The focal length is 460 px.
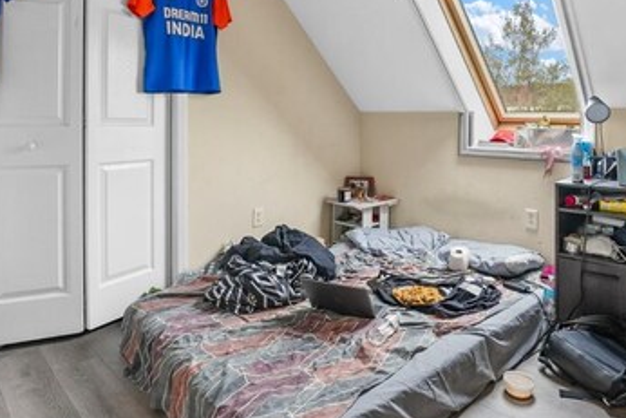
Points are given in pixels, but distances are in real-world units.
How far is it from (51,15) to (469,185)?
269cm

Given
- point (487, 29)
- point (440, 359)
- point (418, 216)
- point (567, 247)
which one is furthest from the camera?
point (418, 216)

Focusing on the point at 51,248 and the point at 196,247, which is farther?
the point at 196,247

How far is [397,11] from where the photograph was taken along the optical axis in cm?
284

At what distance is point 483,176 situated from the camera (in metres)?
3.13

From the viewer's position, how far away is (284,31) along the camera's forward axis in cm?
329

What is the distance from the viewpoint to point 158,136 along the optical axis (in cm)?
283

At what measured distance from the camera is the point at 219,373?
5.67ft

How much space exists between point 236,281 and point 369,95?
78.9 inches

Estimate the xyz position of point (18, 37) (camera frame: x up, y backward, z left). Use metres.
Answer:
(0.84, -2.29, 1.38)

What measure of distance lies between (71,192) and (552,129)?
285 cm

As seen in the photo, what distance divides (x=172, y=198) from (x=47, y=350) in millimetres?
971

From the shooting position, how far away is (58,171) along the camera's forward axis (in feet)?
8.12

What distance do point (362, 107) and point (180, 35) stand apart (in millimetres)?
1702

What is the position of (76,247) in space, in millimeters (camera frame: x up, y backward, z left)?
(-170, -2560, 1183)

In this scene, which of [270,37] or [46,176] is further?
[270,37]

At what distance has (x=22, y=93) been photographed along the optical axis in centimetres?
234

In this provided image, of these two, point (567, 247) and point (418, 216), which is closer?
point (567, 247)

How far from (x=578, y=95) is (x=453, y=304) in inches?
59.3

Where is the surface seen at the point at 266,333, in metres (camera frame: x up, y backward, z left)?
(-0.50, -2.03, 0.17)

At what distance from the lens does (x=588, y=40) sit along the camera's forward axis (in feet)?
7.40

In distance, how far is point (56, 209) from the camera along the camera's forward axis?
8.24 ft

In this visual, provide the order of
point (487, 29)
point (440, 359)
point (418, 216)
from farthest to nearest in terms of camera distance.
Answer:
point (418, 216) > point (487, 29) > point (440, 359)
